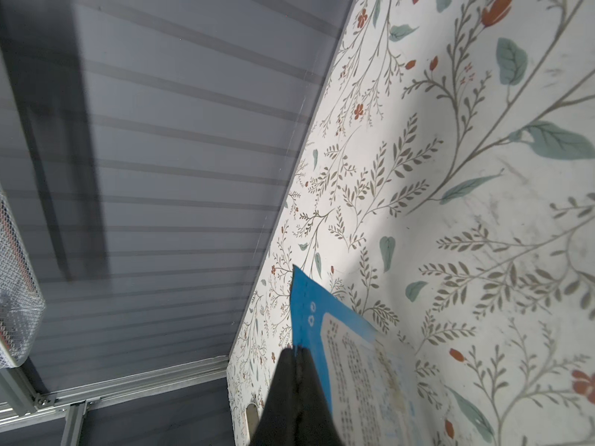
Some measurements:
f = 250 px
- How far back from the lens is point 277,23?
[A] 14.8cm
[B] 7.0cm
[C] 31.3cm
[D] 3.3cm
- [C]
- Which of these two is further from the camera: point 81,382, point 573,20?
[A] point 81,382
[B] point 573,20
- [A]
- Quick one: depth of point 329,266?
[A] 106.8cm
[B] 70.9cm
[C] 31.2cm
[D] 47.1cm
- [C]
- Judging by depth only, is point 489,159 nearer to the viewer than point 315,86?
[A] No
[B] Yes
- [B]
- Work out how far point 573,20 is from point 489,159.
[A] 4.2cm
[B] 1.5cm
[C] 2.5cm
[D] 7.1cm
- [D]
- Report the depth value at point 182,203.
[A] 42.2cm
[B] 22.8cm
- [A]
